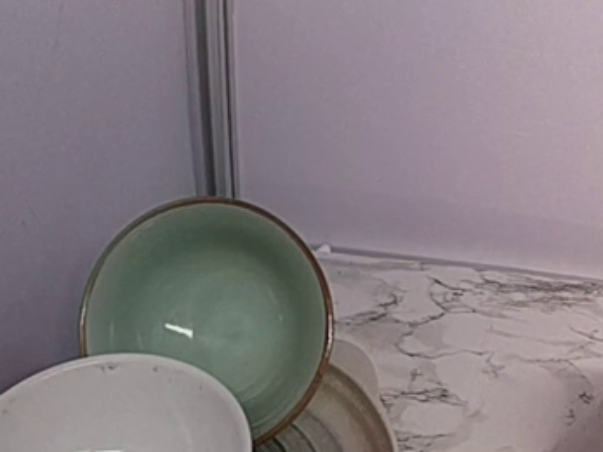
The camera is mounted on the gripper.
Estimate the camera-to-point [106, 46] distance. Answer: 0.342m.
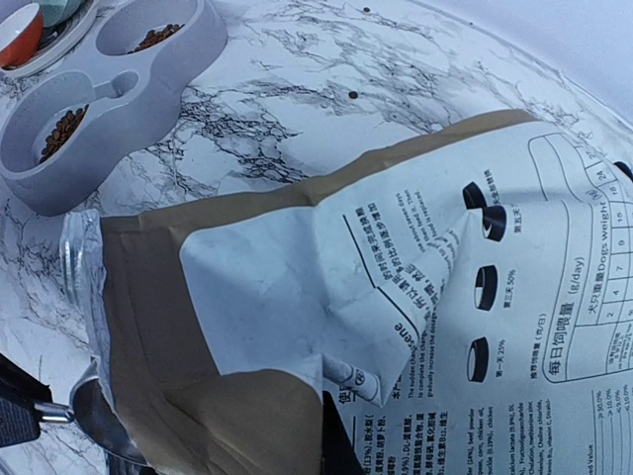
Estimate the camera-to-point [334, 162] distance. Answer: 0.285m.
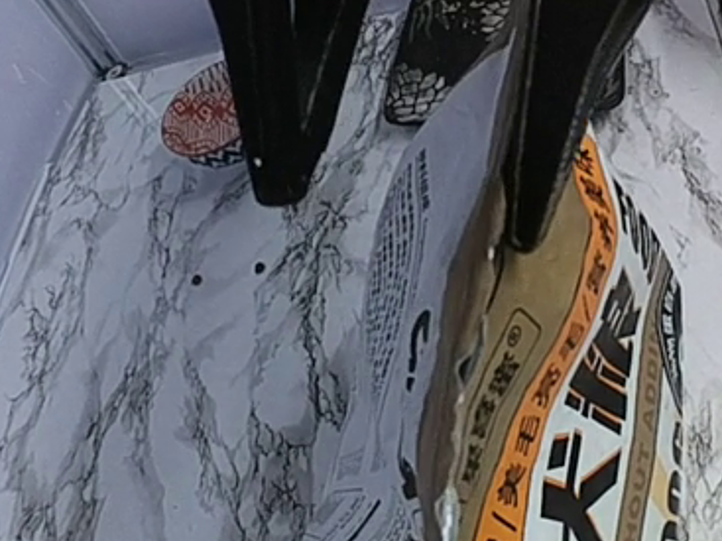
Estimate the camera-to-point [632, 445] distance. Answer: 0.181m.
